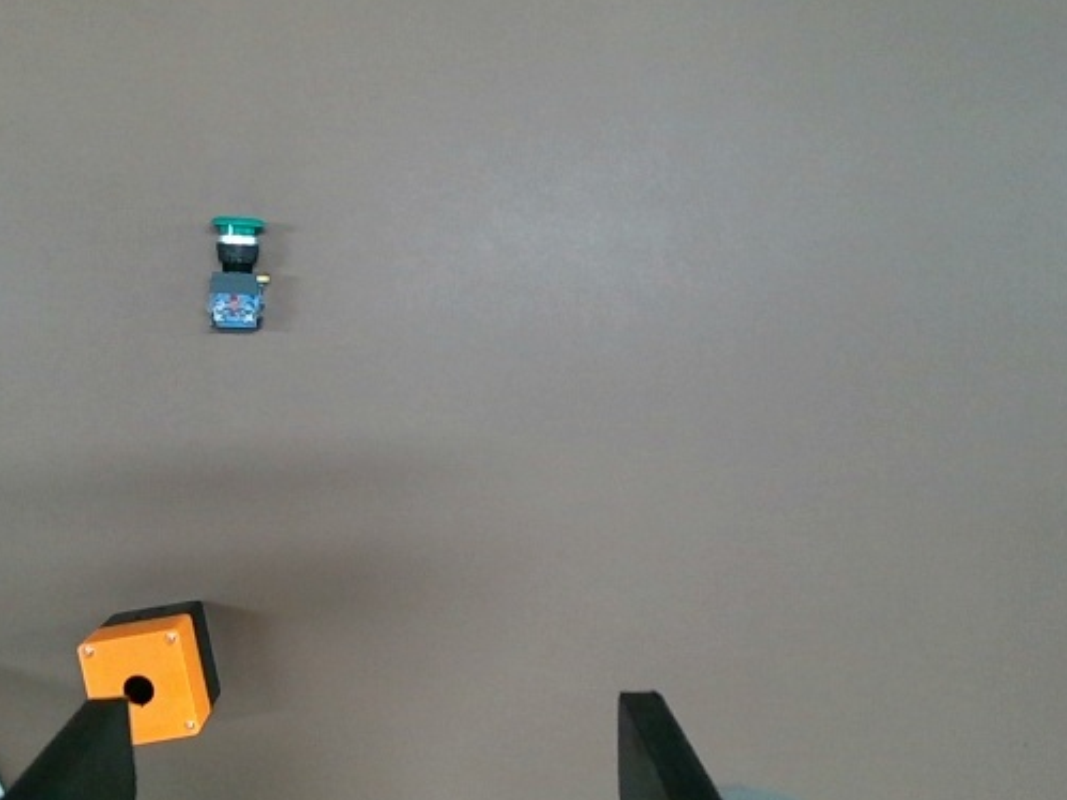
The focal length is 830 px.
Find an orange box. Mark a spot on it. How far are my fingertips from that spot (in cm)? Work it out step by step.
Where the fingertips would meet: pixel (376, 709), depth ≈ 16.4 cm
Orange box: pixel (152, 659), depth ≈ 57.6 cm
Forward = object depth - fingertip depth = 57.6 - 16.4 = 41.2 cm
Right of the fingertips ≈ -18.3 cm
Down from the fingertips ≈ 11.6 cm
Total distance = √(forward² + right² + down²) = √(41.2² + (-18.3)² + 11.6²) = 46.5 cm
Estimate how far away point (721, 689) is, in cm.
64.1
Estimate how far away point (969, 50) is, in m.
0.589
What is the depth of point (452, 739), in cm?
64.6
